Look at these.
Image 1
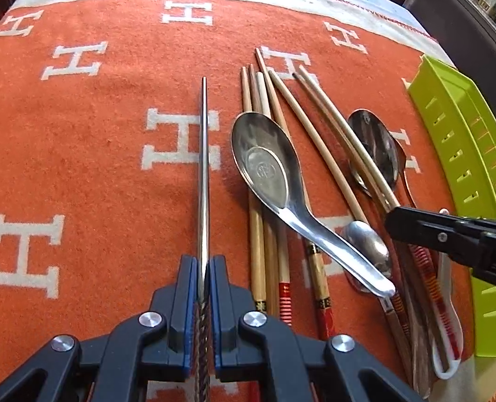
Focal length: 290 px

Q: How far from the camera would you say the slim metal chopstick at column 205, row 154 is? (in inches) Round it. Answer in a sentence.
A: The camera is 6 in from the slim metal chopstick at column 205, row 154.
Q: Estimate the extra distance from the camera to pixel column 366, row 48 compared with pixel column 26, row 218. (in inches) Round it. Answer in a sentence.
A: It's 6 in farther away.
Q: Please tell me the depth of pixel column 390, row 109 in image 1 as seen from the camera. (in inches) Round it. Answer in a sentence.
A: Pixel column 390, row 109 in image 1 sits about 9 in away.
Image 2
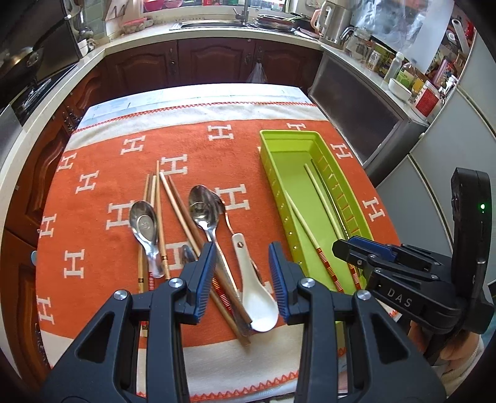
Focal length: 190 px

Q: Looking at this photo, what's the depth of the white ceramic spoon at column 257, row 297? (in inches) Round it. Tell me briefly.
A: Roughly 8 in.
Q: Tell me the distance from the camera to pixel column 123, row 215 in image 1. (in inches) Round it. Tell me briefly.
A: Estimated at 6 in.
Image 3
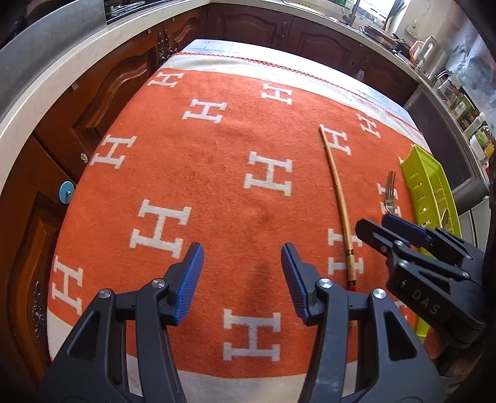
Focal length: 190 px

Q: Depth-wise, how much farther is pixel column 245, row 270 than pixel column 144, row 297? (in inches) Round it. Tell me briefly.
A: 3 in.
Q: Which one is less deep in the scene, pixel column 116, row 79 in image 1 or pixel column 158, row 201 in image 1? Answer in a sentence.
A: Pixel column 158, row 201 in image 1 is closer to the camera.
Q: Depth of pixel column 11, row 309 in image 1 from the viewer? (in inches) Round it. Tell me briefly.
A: Around 4 in.
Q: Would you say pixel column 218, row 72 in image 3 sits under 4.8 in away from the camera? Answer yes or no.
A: No.
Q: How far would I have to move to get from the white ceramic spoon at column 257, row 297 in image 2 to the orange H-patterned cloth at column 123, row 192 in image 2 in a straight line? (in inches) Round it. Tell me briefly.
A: Best guess: 10 in.
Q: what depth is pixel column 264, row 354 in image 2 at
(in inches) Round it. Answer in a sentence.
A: The camera is 7 in from pixel column 264, row 354 in image 2.
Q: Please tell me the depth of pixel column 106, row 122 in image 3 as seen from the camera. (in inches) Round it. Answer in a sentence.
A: That's 11 in.
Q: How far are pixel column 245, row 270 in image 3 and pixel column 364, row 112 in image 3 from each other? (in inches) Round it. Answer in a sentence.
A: It's about 14 in.
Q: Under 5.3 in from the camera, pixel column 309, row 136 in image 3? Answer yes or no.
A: No.
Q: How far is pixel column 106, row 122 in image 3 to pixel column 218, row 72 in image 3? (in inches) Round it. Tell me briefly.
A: approx 9 in
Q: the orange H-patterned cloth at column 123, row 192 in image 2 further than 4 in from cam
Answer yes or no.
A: Yes.
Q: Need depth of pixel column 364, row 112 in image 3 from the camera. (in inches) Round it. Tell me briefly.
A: Estimated at 11 in.
